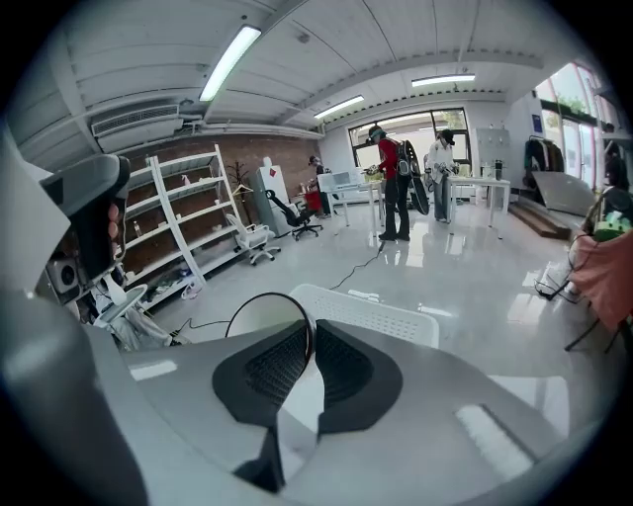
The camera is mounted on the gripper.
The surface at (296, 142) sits 13.3 feet from the camera.
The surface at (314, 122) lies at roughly 12.3 feet from the camera.
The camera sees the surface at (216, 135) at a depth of 7.6 feet.
